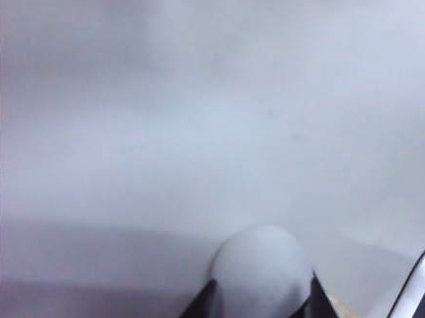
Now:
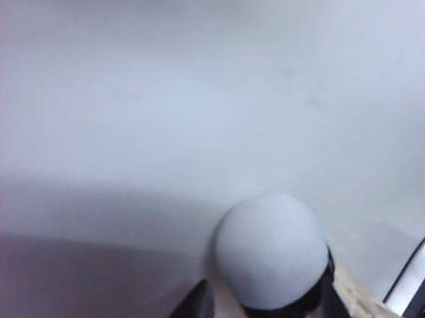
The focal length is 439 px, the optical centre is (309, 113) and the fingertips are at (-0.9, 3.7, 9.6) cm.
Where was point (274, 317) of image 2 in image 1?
out of view
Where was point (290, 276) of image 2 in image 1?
[278, 304]
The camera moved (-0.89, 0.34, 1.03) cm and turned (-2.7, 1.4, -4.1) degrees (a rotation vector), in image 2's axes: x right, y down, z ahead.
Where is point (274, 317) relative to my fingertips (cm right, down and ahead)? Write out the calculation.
Same point in image 1: out of view, so can't triangulate
Estimated depth ≈ 10.2 cm
Right of the camera = (x - centre x) · depth / focal length = (274 - 309) · 10.2 / 439 = -0.8 cm
Down from the camera = (y - centre y) · depth / focal length = (317 - 113) · 10.2 / 439 = 4.7 cm
Offset = (right, down, depth) - fingertips = (-0.8, 4.7, 10.2) - (-0.9, 3.7, 9.6) = (0.1, 1.0, 0.6) cm
Between the fingers? maybe
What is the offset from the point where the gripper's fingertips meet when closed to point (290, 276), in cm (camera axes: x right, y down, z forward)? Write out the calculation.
Same point in image 1: (278, 304)
Lens distortion: small
Without the rotation = (278, 304) rotated by (2.7, -1.4, 4.1) degrees = (255, 277)
Shift in x = 255 - 290 = -35 px
Pixels from centre = 255 - 309 = -54 px
Depth = (focal length · move right - pixels from centre · move ahead) / shift = (439 · (-0.89) - (-54) · 1.03) / (-35) = (-390.71 - (-55.62)) / (-35) = -335.09 / (-35) = 9.6 cm
Right of the camera = (x - centre x) · depth / focal length = (290 - 309) · 9.6 / 439 = -0.4 cm
Down from the camera = (y - centre y) · depth / focal length = (276 - 113) · 9.6 / 439 = 3.6 cm
Offset = (right, down, depth) - fingertips = (-0.4, 3.6, 9.6) - (-0.9, 3.7, 9.6) = (0.5, -0.1, 0.0) cm
Between the fingers? yes
